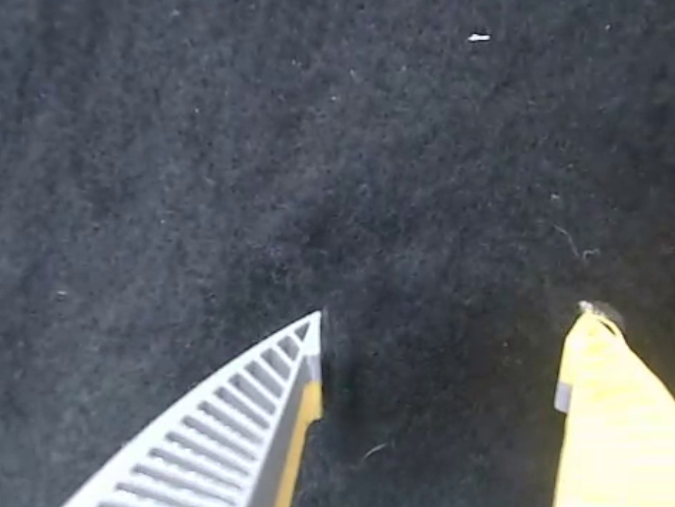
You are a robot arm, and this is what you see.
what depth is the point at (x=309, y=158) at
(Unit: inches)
5.2 inches, roughly.
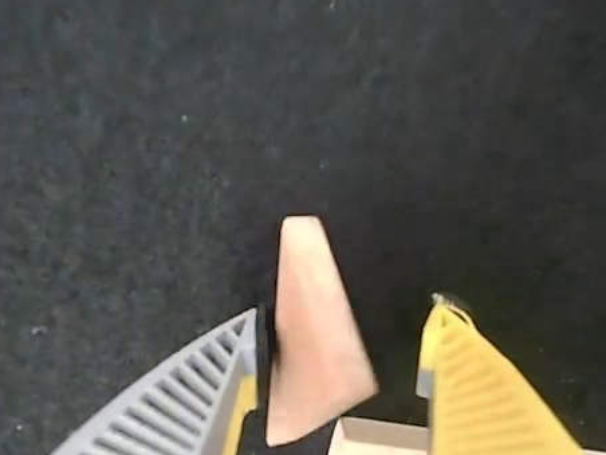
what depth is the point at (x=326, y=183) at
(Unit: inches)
4.3 inches, roughly.
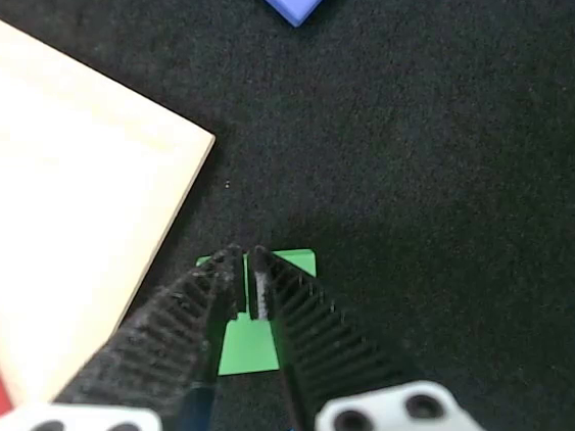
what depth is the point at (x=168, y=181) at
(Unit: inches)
5.6 inches, roughly.
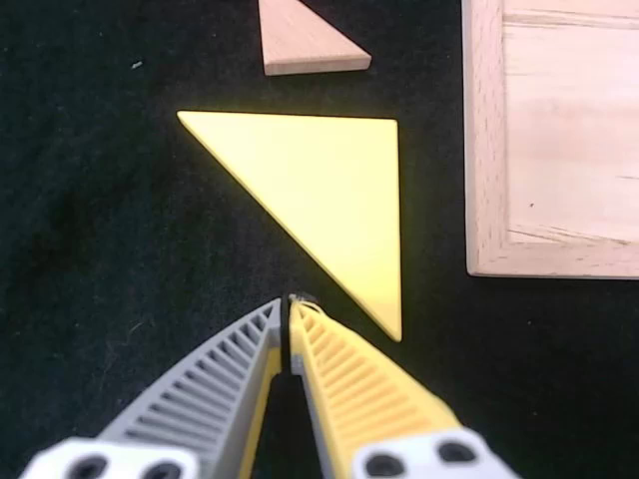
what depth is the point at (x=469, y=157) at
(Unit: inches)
5.7 inches, roughly.
